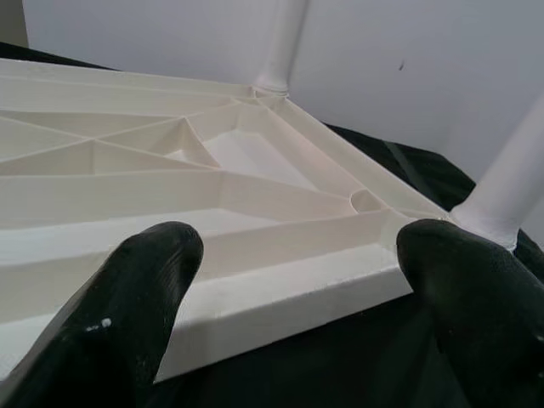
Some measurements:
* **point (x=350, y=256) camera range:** 0.194 m
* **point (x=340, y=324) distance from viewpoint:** 0.177 m
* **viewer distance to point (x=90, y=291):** 0.062 m
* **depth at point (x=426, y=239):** 0.087 m
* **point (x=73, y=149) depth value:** 0.199 m
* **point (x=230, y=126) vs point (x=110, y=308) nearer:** Point (x=110, y=308)
